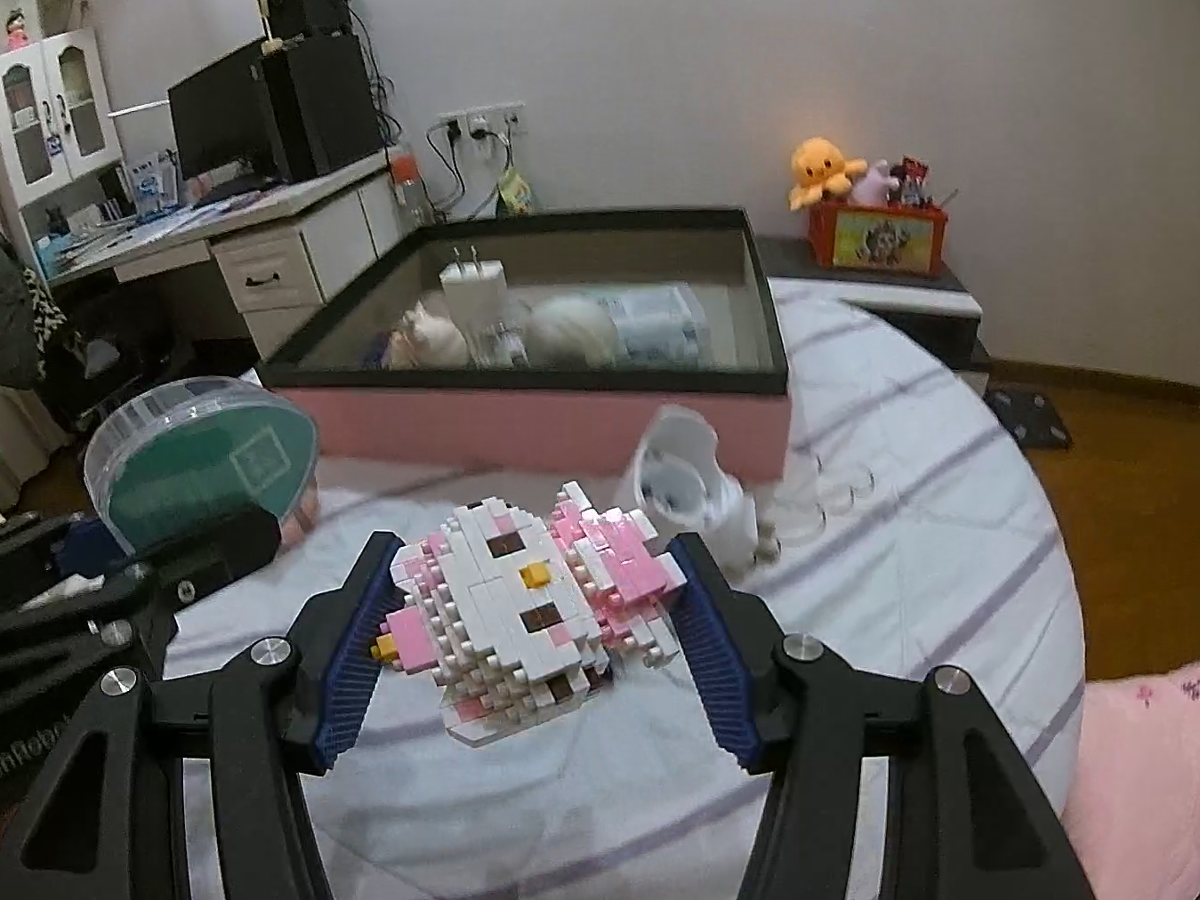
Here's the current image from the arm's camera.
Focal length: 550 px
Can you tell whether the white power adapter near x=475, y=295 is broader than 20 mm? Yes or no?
Yes
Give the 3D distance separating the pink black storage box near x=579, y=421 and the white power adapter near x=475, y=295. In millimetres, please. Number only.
142
